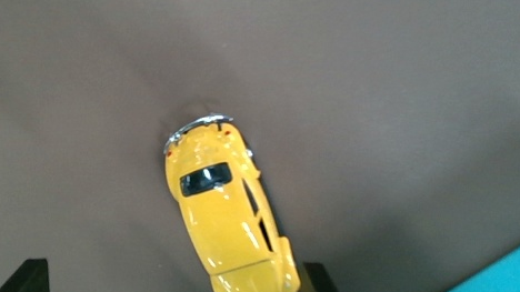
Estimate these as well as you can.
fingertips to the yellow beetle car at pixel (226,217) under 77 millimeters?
Yes
